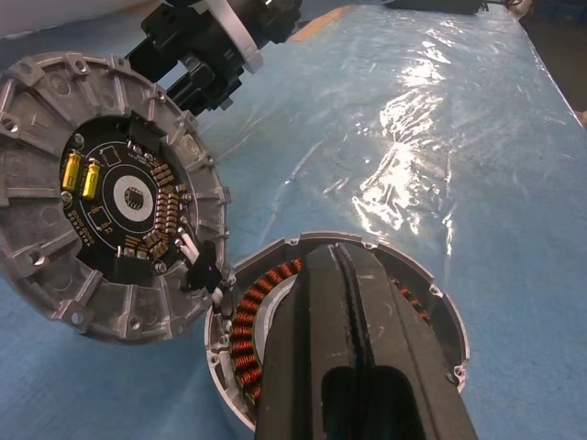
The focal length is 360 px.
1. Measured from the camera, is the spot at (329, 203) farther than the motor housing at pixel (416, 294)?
yes
